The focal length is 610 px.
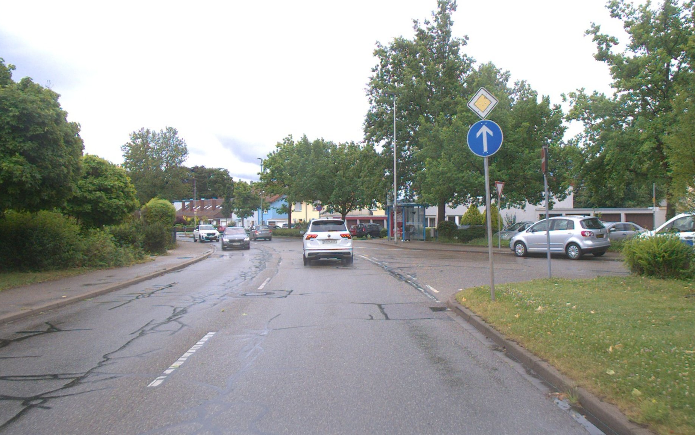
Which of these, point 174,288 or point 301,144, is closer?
point 174,288

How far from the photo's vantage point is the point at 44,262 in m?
18.6

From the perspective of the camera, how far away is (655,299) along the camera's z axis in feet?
30.7

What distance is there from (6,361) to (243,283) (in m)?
8.88

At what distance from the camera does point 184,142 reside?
237 ft

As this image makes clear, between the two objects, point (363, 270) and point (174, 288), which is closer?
point (174, 288)

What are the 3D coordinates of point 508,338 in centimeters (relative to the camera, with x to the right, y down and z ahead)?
(195, 139, 733)

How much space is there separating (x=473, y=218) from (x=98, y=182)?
136 ft

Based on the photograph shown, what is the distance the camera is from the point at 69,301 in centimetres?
1276

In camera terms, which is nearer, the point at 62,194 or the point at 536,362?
the point at 536,362

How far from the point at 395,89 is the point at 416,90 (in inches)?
188

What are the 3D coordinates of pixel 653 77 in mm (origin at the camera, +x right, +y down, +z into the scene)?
(12223, -5305, 24059)

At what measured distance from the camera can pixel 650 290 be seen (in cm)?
1059

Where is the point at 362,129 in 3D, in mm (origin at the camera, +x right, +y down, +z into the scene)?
(1075, -6081, 44025)

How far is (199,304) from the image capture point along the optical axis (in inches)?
464

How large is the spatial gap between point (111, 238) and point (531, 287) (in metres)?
15.5

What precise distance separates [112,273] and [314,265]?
6700mm

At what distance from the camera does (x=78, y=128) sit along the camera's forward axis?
17.4 m

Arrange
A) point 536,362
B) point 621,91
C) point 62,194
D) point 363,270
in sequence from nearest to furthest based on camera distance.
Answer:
point 536,362 → point 62,194 → point 363,270 → point 621,91

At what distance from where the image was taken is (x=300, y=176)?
5829 centimetres

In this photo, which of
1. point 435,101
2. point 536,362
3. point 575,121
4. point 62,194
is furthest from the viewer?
point 435,101

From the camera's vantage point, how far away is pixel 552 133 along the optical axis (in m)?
40.0

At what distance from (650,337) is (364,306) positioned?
17.5ft
